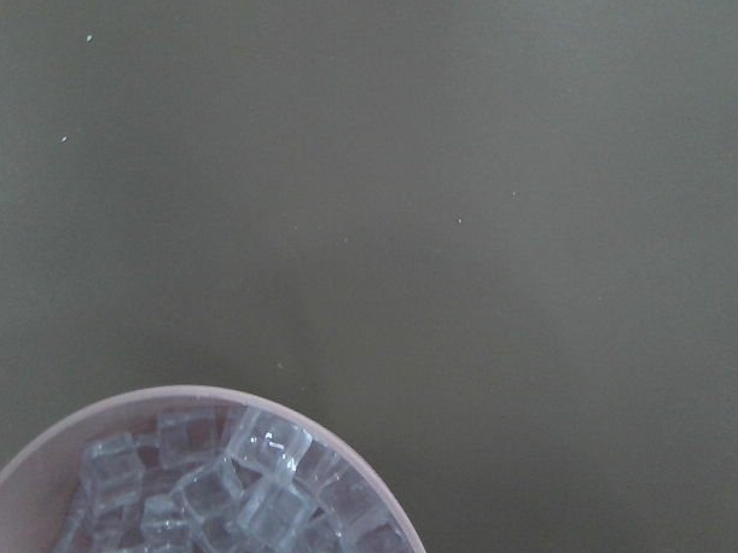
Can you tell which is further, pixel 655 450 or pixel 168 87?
pixel 168 87

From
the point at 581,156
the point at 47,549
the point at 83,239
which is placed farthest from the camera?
the point at 83,239

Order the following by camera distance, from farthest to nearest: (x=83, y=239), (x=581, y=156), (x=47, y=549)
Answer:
(x=83, y=239) > (x=581, y=156) > (x=47, y=549)

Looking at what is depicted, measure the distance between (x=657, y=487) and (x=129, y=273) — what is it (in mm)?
307

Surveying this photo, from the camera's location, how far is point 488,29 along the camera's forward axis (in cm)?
32.1

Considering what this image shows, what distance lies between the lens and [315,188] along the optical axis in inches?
12.60

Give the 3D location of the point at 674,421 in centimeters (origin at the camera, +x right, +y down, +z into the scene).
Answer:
(15.5, 7.4, 28.2)

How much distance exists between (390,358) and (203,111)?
182mm

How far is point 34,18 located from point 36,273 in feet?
0.54

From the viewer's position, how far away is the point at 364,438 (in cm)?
29.9

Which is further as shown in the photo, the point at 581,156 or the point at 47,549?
the point at 581,156

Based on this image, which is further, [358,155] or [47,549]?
[358,155]

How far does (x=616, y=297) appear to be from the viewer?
0.29 meters

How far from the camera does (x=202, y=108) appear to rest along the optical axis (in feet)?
1.10

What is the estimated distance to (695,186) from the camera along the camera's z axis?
0.30 meters

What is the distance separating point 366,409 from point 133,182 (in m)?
0.19

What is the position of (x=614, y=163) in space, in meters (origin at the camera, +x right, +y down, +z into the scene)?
(0.132, -0.061, 0.302)

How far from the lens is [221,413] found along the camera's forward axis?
23.7 cm

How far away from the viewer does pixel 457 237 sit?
1.008 ft

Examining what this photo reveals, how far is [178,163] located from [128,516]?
0.19m

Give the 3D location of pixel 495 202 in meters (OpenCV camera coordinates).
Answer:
(0.069, -0.041, 0.307)

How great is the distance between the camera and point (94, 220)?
334mm

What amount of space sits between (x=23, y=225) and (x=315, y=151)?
18.2cm
